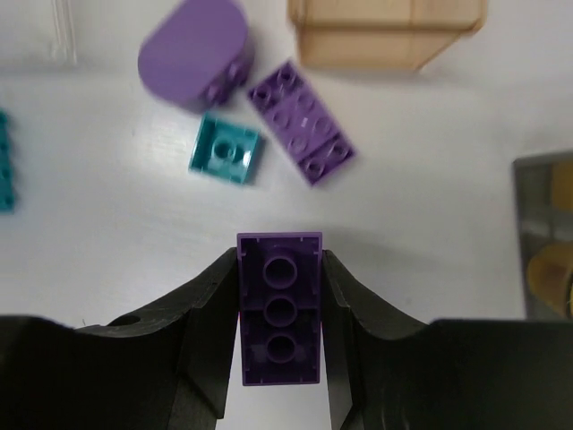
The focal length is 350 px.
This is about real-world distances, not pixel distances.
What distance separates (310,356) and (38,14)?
242 mm

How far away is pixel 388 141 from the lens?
8.22 inches

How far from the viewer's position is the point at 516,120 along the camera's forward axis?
0.677 feet

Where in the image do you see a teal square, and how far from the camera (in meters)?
(226, 150), 0.194 meters

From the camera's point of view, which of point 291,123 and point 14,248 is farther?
point 14,248

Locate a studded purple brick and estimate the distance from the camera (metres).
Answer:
(302,122), 0.189 metres

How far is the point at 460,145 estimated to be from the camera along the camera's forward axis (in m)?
0.208

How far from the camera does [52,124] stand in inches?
8.29

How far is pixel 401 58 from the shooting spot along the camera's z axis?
19.2cm

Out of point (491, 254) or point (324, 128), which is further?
point (491, 254)

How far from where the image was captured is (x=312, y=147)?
191mm

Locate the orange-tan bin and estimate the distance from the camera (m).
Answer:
(387,34), 0.148 m

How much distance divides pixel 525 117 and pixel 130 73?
0.236 m

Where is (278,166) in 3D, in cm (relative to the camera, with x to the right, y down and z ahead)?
(-0.9, -2.8, 21.1)

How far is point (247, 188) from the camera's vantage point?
21.2cm

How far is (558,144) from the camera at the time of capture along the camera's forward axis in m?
0.207

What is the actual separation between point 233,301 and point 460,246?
0.153 m

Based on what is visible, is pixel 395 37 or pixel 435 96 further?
pixel 435 96

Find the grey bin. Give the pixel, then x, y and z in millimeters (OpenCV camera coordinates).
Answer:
(536,192), at (145, -12, 209)

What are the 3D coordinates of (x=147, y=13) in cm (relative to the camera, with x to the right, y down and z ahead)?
(-8.6, -11.6, 20.4)
